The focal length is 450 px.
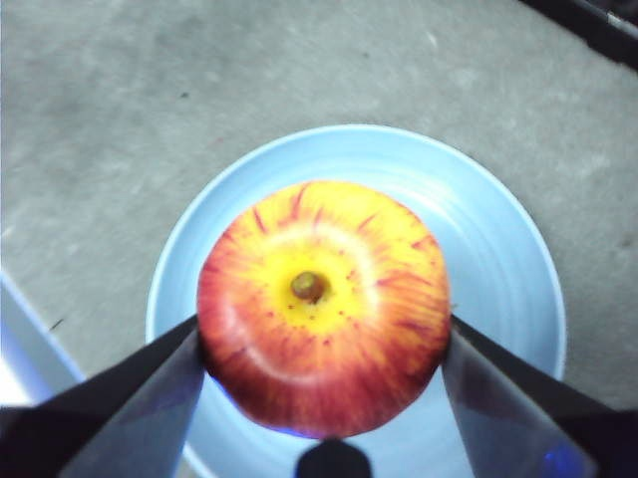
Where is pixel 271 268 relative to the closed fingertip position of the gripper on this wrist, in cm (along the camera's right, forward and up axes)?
(-1.3, -2.8, 1.9)

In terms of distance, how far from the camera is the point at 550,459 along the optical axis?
7.0cm

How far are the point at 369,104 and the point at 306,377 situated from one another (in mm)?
226

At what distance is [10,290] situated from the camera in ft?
0.864

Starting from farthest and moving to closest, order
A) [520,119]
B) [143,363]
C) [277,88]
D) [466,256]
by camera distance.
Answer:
[277,88], [520,119], [466,256], [143,363]

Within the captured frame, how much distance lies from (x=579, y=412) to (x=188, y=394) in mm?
75

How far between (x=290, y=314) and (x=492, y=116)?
8.96 inches

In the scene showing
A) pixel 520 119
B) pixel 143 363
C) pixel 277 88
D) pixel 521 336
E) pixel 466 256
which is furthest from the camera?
pixel 277 88

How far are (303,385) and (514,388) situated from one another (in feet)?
0.138

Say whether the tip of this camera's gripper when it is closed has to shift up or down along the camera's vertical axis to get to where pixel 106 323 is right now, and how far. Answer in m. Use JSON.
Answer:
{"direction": "down", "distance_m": 0.022}

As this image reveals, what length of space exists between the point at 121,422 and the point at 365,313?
0.169 feet

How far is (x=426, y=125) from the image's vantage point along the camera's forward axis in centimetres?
28.0

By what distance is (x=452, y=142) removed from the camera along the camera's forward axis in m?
0.275

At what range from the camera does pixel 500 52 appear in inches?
11.50

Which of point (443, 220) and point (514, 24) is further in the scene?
point (514, 24)

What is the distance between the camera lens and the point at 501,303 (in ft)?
0.774

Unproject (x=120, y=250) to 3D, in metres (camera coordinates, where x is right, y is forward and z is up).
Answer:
(-0.122, 0.266, -0.008)

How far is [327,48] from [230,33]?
69 mm

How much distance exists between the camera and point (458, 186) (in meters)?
0.249

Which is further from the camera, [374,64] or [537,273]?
[374,64]

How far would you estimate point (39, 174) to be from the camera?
0.287m

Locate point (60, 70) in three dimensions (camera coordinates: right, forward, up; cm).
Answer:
(-18.6, 31.4, 11.7)

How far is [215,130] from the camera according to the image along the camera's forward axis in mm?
289

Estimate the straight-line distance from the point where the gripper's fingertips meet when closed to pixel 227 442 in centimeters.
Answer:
12.8

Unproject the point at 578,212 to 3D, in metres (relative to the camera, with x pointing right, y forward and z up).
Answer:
(0.141, 0.254, 0.014)

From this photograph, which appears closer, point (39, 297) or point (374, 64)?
point (39, 297)

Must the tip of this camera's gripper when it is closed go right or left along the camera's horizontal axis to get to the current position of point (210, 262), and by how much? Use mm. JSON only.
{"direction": "left", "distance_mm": 28}
